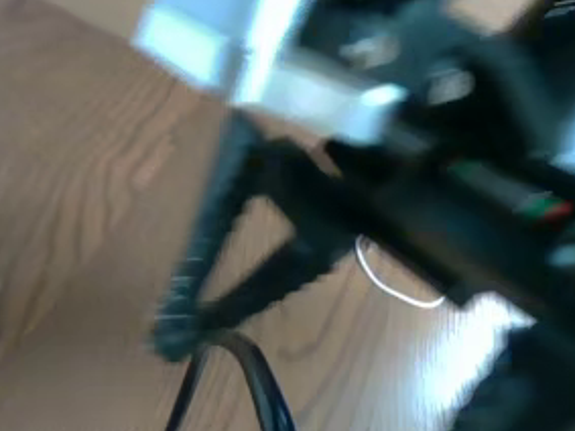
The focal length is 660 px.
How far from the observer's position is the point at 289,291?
0.748 feet

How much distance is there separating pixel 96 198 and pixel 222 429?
0.264 metres

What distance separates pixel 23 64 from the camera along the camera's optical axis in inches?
29.76

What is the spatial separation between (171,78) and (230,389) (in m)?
0.482

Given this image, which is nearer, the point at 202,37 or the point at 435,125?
the point at 202,37

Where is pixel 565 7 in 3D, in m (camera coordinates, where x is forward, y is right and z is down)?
(0.173, 0.071, -0.053)

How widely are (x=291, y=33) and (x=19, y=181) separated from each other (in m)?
0.545

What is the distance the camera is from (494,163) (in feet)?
0.500

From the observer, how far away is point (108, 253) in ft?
1.904

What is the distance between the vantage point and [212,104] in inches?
33.80

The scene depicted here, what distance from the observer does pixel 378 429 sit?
547mm

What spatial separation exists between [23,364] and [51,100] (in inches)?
14.00

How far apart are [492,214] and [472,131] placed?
24 millimetres

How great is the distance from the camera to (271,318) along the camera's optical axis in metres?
0.598

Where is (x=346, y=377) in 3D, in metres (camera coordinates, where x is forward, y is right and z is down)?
(0.579, 0.052, 0.144)

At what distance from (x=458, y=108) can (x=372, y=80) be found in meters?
0.042

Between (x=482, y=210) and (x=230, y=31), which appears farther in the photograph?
(x=482, y=210)

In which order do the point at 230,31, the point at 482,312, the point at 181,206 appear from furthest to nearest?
1. the point at 482,312
2. the point at 181,206
3. the point at 230,31

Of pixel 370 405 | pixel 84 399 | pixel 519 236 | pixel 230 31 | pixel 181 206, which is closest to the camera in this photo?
pixel 230 31

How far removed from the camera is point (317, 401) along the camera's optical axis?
54.4 centimetres

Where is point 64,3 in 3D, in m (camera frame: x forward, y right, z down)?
(0.883, -0.291, -0.274)

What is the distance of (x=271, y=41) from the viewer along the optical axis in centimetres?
11.4

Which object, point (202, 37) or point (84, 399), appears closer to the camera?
point (202, 37)
